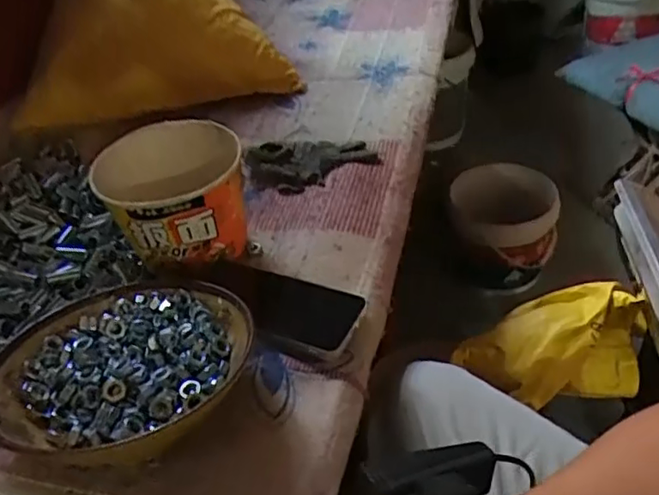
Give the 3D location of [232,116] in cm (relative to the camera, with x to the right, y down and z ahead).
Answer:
(-13.9, -18.8, 86.2)

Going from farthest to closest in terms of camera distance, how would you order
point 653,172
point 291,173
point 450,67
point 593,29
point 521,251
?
point 593,29, point 450,67, point 653,172, point 521,251, point 291,173

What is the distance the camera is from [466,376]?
566mm

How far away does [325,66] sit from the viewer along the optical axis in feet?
3.295

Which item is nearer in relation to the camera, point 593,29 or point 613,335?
point 613,335

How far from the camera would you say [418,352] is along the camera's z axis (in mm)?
902

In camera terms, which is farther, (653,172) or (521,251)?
(653,172)

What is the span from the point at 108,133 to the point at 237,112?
18.2 cm

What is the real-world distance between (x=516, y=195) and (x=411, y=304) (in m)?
0.319

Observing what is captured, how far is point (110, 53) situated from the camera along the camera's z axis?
0.840 metres

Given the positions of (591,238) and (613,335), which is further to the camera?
(591,238)

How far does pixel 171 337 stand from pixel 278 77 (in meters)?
0.560

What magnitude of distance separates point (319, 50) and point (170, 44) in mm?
303

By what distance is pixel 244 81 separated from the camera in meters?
0.889

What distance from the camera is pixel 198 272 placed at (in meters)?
0.585

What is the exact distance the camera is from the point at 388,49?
1.008 metres

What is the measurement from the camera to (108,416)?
43.0cm

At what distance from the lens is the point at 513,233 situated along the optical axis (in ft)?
3.624

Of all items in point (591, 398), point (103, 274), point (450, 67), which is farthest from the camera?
point (450, 67)

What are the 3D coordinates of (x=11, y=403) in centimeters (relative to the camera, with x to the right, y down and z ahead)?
(-22.8, 11.2, 43.2)

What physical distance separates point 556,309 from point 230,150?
45.8 cm

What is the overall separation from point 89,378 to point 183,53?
532mm

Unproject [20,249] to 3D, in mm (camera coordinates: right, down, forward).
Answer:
(-318, 2, 619)
